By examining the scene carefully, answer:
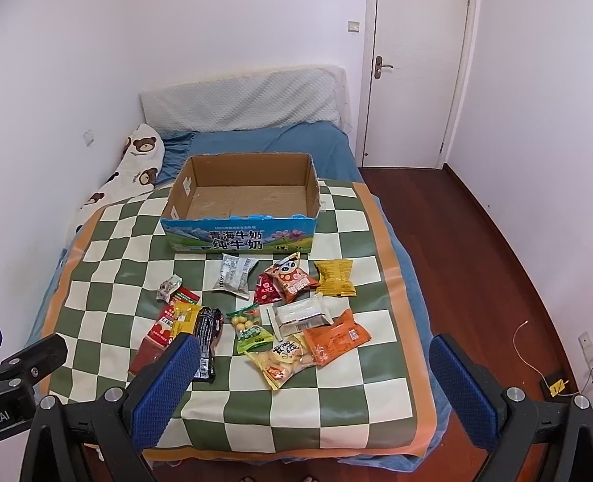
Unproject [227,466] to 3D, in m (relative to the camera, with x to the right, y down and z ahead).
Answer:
(-0.313, 0.935, 0.842)

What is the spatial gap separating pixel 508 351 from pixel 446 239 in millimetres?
872

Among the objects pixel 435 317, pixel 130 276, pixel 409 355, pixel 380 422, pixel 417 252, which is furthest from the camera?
pixel 417 252

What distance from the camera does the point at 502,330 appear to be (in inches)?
46.60

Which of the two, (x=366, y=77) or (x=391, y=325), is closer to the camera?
(x=391, y=325)

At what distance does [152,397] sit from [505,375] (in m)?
1.596

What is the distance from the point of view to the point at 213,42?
152.3cm

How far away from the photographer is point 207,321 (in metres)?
0.515

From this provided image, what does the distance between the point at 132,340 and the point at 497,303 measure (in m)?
1.777

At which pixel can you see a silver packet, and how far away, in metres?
(236, 276), 0.584 metres

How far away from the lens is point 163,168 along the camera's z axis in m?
1.618

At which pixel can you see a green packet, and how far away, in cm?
(249, 327), 52.2 cm

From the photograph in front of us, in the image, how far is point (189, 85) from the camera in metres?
1.700

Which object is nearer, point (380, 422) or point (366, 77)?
point (380, 422)

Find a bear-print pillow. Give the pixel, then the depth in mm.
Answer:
(135,167), 1489 mm

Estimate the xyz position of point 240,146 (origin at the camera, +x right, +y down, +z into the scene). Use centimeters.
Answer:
(-37.6, -62.4, 172.8)

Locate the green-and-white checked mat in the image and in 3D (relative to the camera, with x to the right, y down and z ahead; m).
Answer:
[106, 260], at (-0.513, 0.046, 0.614)

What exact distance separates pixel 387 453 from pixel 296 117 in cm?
203.0

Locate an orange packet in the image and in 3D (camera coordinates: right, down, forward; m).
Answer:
(336,336), at (0.073, 0.176, 0.482)

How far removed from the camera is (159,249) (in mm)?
644

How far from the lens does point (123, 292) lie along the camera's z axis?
56.3 centimetres

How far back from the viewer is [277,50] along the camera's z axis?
1.611 m

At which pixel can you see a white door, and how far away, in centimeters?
(419, 68), 165.7 centimeters
